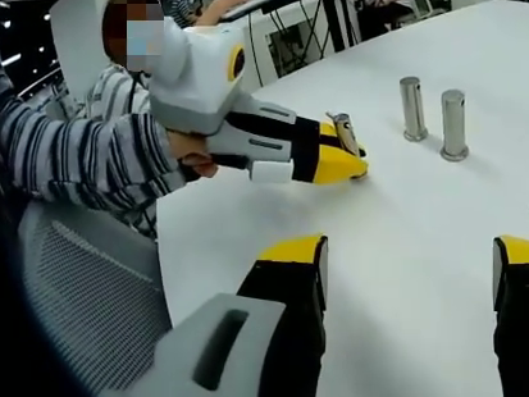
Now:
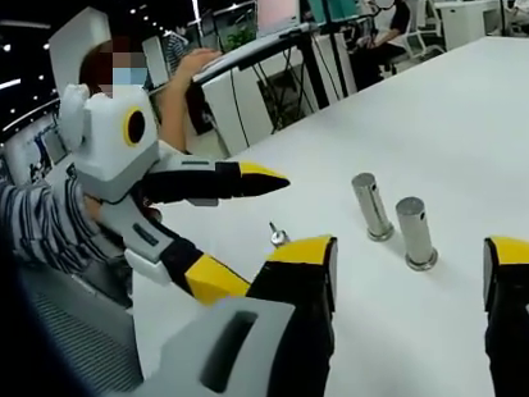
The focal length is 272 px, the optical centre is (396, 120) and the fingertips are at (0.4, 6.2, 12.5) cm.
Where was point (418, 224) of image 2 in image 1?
[458, 112]
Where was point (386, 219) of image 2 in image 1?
[423, 121]
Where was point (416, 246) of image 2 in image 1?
[453, 138]
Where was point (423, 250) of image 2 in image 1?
[458, 142]
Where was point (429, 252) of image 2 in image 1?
[462, 147]
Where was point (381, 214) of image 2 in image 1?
[419, 115]
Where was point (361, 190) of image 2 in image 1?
[407, 88]
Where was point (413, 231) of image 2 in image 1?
[452, 120]
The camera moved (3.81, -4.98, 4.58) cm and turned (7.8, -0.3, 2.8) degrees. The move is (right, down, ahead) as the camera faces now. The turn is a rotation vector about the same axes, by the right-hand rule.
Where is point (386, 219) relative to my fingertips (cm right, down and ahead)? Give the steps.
In image 1: (423, 121)
Lens distortion: too large to triangulate
Depth ~ 22.6 cm
Right of the camera ~ -0.9 cm
Down from the camera ~ 8.7 cm
From the fingertips = (right, down, depth) - fingertips = (-0.9, 8.7, 22.6) - (0.4, 6.2, 12.5) = (-1.3, 2.5, 10.1) cm
Between the fingers? no
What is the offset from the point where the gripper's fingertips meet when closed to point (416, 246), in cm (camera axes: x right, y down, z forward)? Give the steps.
In image 1: (453, 138)
Lens distortion: too large to triangulate
Depth ~ 18.2 cm
Right of the camera ~ 1.5 cm
Down from the camera ~ 9.2 cm
From the fingertips = (right, down, depth) - fingertips = (1.5, 9.2, 18.2) - (0.4, 6.2, 12.5) = (1.1, 3.0, 5.7) cm
Between the fingers? no
